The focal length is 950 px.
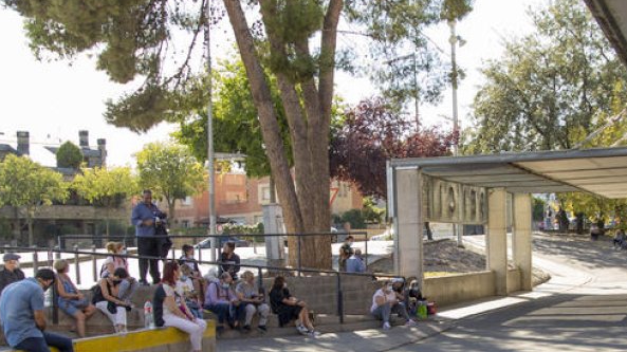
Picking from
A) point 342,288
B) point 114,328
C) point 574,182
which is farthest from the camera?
point 574,182

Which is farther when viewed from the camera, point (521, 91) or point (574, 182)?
point (521, 91)

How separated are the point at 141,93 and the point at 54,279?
10765mm

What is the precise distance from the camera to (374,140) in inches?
1751

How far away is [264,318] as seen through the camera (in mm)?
16457

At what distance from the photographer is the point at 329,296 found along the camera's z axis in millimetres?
18709

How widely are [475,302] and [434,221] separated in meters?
3.57

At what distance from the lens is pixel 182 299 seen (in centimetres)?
1099

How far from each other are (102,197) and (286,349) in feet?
189

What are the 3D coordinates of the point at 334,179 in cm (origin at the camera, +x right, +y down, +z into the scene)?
(108, 16, 4735)

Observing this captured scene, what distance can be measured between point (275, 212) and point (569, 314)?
1029 cm

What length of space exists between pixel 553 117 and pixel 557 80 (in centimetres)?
176

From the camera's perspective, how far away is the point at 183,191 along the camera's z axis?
232 feet

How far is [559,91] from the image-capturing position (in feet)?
144

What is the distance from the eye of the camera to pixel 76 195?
7168 cm

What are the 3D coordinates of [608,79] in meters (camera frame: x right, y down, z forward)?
(13.78, -4.51, 43.44)

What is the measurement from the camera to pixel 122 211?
71810mm

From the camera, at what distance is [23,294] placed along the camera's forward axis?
8.54 meters

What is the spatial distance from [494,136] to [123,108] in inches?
1005

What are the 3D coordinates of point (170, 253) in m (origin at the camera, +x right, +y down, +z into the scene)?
(-2.91, 1.59, 19.80)

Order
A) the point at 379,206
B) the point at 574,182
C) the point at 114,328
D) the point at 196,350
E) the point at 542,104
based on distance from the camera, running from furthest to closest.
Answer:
1. the point at 379,206
2. the point at 542,104
3. the point at 574,182
4. the point at 114,328
5. the point at 196,350

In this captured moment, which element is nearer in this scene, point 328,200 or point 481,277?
point 328,200

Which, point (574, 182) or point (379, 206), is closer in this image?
point (574, 182)
